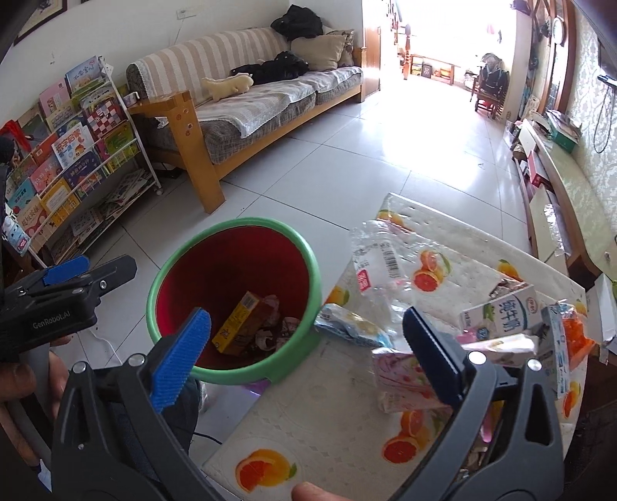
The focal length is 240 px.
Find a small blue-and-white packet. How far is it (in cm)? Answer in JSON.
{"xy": [346, 326], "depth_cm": 25.2}
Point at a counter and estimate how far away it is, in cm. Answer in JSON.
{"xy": [331, 420], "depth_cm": 20.4}
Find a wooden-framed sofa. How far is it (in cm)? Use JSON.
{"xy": [262, 100], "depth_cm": 105.3}
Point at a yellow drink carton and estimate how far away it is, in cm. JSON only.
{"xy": [235, 322], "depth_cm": 40.6}
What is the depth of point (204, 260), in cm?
38.0
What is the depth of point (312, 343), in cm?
25.4
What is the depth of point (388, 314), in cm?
28.2
